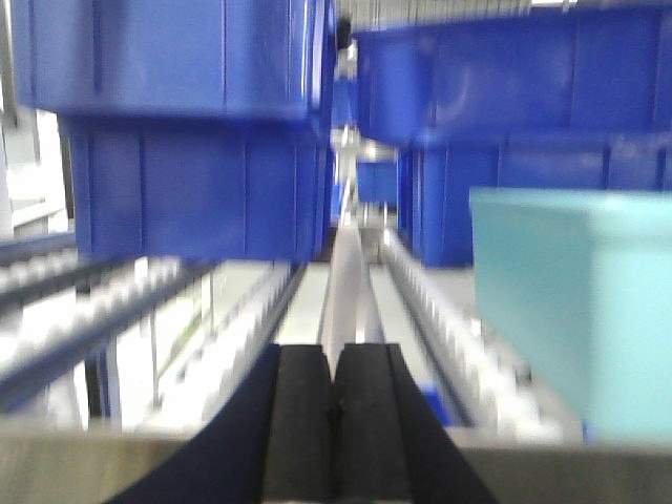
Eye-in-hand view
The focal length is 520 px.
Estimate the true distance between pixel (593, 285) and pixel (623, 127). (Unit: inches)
20.7
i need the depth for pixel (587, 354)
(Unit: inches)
10.2
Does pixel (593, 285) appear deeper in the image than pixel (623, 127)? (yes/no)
No
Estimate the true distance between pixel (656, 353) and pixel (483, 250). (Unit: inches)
8.4
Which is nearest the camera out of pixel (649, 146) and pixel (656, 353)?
pixel (656, 353)
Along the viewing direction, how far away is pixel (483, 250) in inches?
17.8
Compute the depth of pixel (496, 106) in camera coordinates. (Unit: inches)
28.0
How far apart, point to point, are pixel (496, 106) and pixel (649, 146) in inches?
7.6
